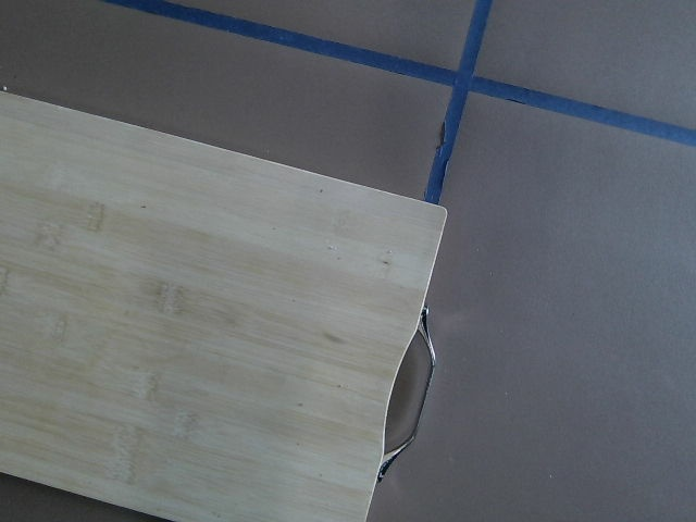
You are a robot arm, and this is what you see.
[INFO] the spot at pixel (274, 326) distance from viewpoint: 318 mm
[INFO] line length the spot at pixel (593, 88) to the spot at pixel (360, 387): 248 mm
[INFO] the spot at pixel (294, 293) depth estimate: 318 mm
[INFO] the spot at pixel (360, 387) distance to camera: 318 mm
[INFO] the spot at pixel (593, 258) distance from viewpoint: 332 mm
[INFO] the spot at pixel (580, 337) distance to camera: 332 mm
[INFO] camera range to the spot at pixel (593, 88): 332 mm
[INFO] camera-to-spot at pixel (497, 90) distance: 333 mm
